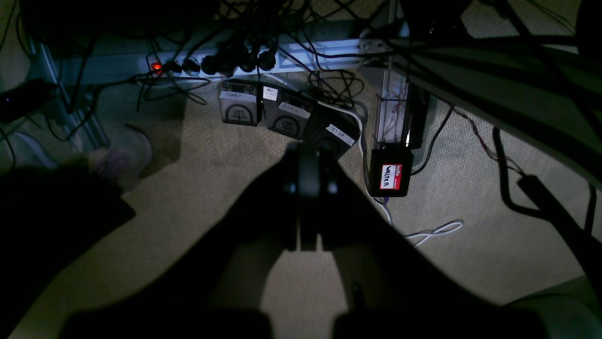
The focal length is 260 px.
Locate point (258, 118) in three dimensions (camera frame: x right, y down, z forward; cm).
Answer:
(-11.7, -13.4, 63.7)

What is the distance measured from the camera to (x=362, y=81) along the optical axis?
611mm

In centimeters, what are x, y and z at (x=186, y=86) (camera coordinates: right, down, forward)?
(-30.1, -21.7, 64.5)

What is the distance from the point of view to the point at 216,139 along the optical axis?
2.360ft

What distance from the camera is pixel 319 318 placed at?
1.03m

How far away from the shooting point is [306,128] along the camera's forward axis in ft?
2.14

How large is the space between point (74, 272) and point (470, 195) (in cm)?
149.0

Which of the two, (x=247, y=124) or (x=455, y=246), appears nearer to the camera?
(x=247, y=124)

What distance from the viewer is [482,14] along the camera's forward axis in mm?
575

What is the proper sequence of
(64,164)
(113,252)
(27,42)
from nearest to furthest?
(27,42), (64,164), (113,252)

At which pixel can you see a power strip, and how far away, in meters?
(293,58), 0.558 meters

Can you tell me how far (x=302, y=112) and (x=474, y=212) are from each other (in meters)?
0.62

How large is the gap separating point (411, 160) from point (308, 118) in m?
0.27

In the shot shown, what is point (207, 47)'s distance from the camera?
1.781 ft

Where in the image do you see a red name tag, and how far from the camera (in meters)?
[392,174], 0.643 meters

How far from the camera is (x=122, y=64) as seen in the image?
575 mm

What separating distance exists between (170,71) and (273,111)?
242mm

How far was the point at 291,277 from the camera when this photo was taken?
3.040 feet

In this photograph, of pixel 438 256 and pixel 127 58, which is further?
pixel 438 256
